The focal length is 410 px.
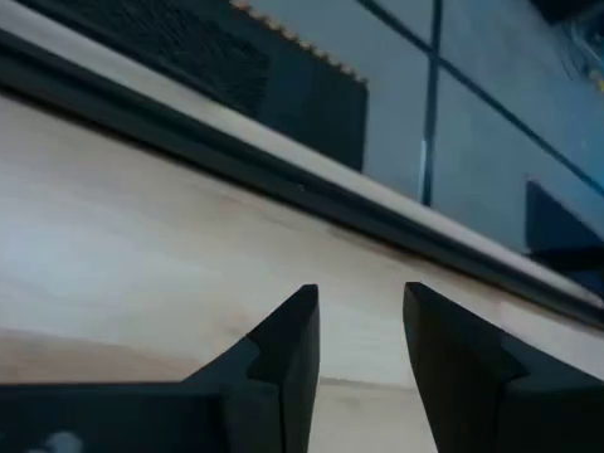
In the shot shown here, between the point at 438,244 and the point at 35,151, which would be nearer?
the point at 35,151

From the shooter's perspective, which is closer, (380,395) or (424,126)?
(380,395)

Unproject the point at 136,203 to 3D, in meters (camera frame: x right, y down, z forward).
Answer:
(-0.082, -0.011, 0.206)

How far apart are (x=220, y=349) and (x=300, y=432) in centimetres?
15.0

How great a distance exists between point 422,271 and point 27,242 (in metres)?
0.254

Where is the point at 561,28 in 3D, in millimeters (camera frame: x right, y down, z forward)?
(1893, -1445, 2856)

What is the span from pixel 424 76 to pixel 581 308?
152.5cm

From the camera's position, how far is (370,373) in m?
0.266

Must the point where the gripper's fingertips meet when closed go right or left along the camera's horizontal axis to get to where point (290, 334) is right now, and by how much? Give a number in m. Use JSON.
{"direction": "left", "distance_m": 0.018}

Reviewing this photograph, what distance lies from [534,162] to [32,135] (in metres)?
2.446

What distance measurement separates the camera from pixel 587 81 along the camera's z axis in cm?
297.5

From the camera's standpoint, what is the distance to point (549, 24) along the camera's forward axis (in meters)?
2.746

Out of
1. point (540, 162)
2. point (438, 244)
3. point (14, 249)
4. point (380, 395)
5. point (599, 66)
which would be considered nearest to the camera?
point (14, 249)

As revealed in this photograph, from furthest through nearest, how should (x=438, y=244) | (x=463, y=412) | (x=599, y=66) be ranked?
(x=599, y=66)
(x=438, y=244)
(x=463, y=412)

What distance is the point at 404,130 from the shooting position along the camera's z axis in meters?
1.582

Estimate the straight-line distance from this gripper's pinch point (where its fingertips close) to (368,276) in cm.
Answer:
17.7

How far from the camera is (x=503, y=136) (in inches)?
80.18

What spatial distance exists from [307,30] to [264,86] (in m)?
0.916

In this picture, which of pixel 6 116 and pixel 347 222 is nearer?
pixel 6 116

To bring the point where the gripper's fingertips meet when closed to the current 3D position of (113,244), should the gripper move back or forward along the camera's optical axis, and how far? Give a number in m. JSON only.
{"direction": "forward", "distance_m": 0.088}

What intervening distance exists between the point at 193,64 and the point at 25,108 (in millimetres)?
393

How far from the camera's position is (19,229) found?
177mm

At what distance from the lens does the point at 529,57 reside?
2.444m

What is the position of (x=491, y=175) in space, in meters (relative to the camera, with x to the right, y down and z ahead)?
(0.899, -0.242, 1.885)

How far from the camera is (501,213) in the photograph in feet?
6.111

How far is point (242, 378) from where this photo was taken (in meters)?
0.059

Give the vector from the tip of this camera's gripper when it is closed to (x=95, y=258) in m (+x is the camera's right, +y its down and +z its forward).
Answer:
(-0.111, -0.005, 0.082)
